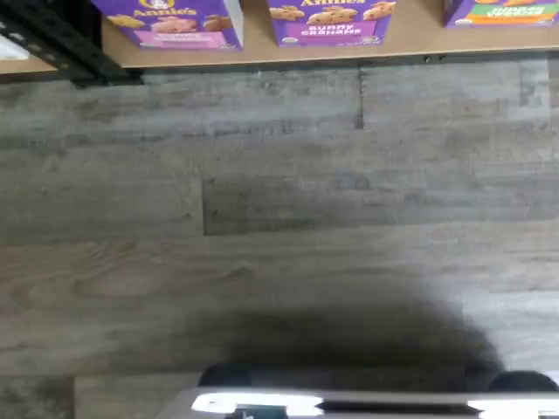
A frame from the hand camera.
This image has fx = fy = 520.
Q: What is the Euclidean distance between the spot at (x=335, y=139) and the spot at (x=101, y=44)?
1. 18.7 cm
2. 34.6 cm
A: 2
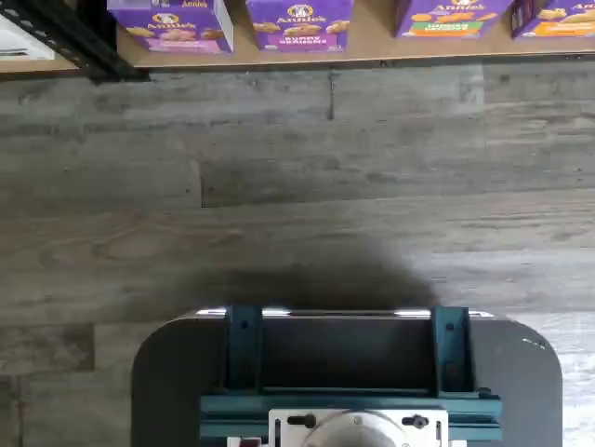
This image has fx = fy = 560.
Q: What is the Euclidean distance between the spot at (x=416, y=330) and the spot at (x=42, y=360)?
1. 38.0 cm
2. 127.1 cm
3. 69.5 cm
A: 3
